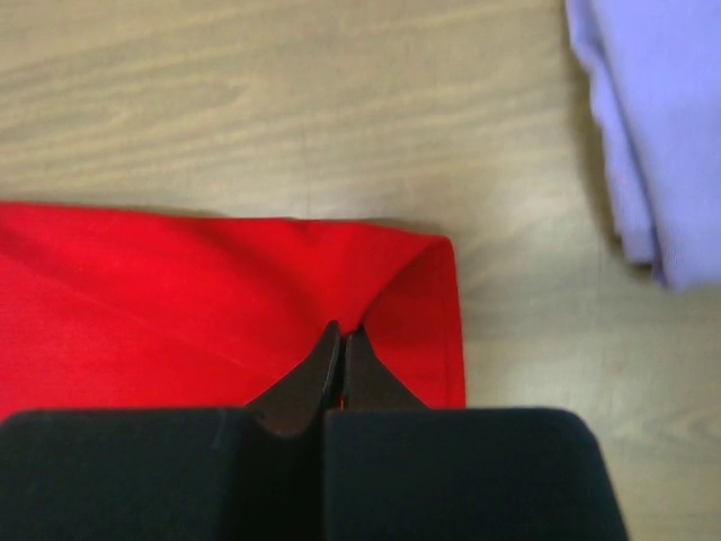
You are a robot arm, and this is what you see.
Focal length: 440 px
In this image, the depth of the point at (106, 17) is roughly 21 cm.
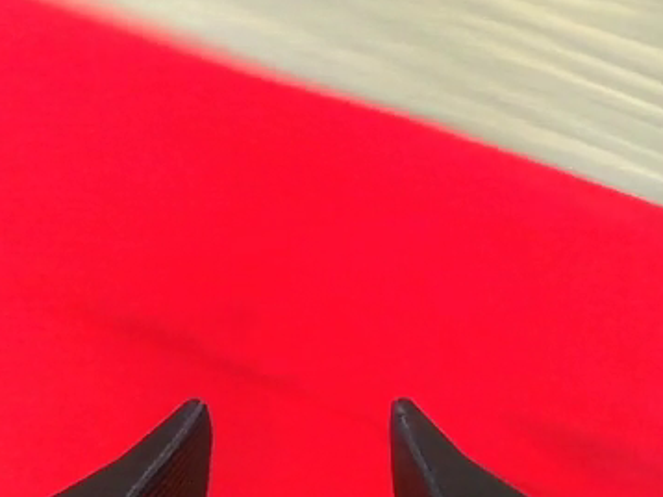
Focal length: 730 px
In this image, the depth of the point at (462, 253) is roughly 25 cm.
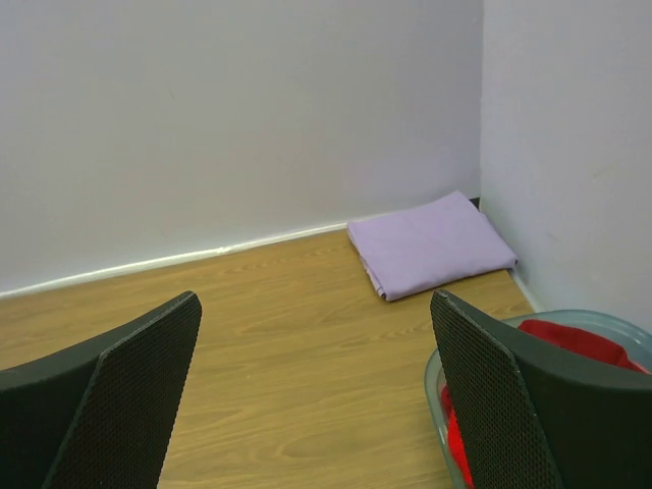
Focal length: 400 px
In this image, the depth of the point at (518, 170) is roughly 64 cm.
